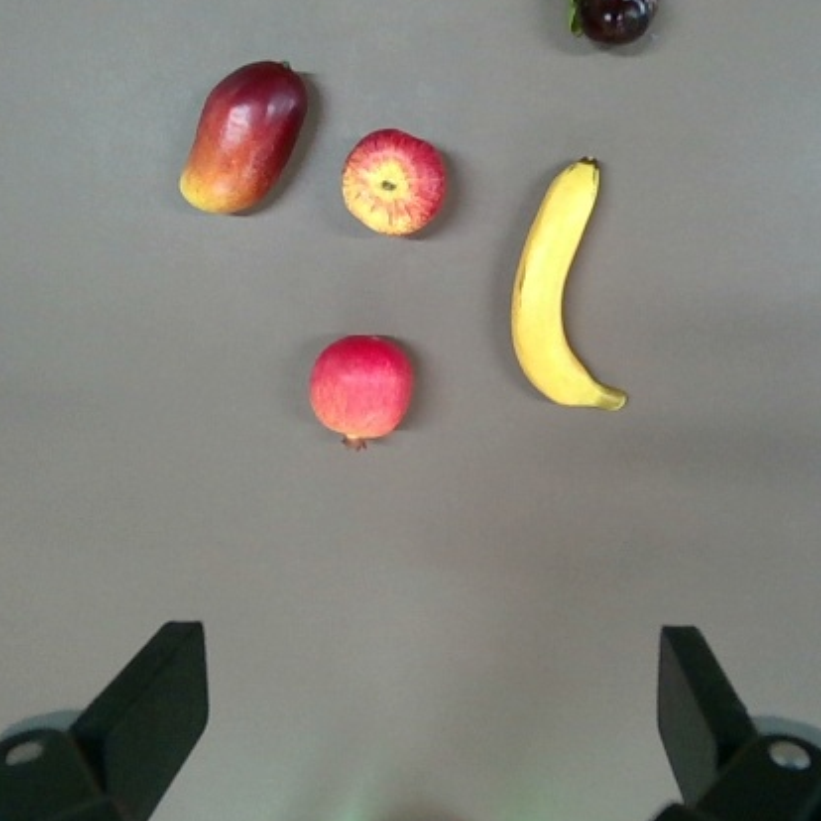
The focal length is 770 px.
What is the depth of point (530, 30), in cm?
56.4
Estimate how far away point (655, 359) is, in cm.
61.1
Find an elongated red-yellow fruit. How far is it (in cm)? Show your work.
Pixel: (256, 110)
Opposite edges: (220, 214), (270, 61)
Apparent span = sqrt((270 - 220)^2 + (214 - 61)^2) = 161 px
Real span ≈ 11.4 cm
Depth = focal length * real span / apparent span = 770 * 11.4 / 161 = 54.5 cm
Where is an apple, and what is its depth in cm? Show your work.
Pixel: (391, 177)
Opposite edges: (394, 129), (394, 234)
Apparent span = 234 - 129 = 105 px
Real span ≈ 7.2 cm
Depth = focal length * real span / apparent span = 770 * 7.2 / 105 = 52.8 cm
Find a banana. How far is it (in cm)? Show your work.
Pixel: (550, 365)
Opposite edges: (547, 189), (573, 406)
Apparent span = sqrt((573 - 547)^2 + (406 - 189)^2) = 219 px
Real span ≈ 16.4 cm
Depth = focal length * real span / apparent span = 770 * 16.4 / 219 = 57.7 cm
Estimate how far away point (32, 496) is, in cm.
66.2
